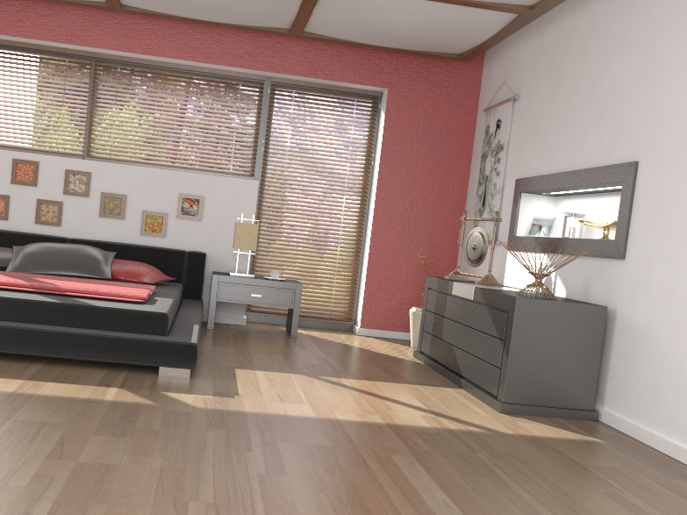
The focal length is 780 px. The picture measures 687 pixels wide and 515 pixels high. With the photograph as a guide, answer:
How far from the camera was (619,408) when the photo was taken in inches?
158

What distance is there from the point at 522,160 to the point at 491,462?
10.2 ft

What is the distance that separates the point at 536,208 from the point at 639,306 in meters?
1.78

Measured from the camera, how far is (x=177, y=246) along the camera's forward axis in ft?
20.7

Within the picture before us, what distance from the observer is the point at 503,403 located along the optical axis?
4.06 meters

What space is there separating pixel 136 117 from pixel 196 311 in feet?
6.75

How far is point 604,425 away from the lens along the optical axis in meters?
4.06

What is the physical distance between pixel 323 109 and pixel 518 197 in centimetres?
199

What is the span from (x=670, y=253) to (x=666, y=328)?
1.16 ft

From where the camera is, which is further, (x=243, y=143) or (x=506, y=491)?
(x=243, y=143)

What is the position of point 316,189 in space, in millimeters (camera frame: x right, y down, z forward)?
(-237, -584, 6760)

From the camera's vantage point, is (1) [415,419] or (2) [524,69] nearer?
(1) [415,419]

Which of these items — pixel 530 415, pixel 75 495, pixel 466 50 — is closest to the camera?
pixel 75 495

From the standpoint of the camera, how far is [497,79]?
6.40 m

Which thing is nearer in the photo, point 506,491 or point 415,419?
point 506,491

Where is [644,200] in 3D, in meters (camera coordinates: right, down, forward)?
(1.52, -0.29, 4.03)

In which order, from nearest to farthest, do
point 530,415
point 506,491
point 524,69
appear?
point 506,491, point 530,415, point 524,69

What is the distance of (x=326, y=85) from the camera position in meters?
6.71

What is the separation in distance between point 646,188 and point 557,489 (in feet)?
6.13

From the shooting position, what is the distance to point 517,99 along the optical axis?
591 cm

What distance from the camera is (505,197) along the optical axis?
5900 millimetres

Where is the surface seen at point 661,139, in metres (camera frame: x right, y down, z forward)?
(1.57, -0.58, 3.95)

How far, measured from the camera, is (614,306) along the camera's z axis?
419 centimetres
